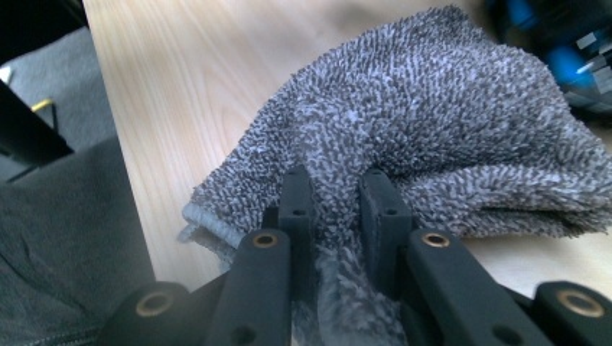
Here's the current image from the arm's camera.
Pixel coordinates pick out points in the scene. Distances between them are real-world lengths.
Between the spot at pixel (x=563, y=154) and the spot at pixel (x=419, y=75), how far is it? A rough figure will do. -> Around 4 centimeters.
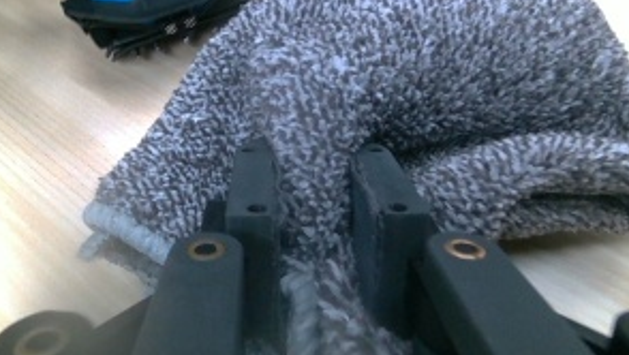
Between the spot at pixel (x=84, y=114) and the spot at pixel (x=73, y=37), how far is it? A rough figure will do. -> Around 4 centimeters.
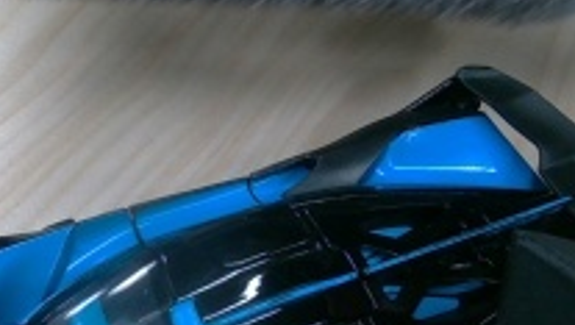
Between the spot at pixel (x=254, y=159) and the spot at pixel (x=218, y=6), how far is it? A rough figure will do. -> Around 6 centimeters.
